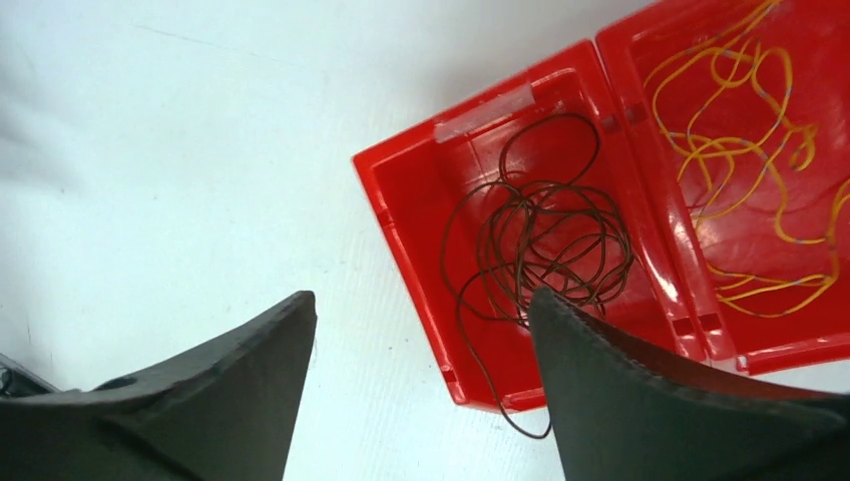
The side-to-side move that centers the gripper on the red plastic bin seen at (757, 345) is 16.3 cm to the right.
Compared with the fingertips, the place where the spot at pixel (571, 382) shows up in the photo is lower.
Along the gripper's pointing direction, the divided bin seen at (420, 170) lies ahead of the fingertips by 9.3 cm.
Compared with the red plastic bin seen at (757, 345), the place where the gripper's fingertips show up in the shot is higher.
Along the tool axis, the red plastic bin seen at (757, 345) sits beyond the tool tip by 1.4 cm.
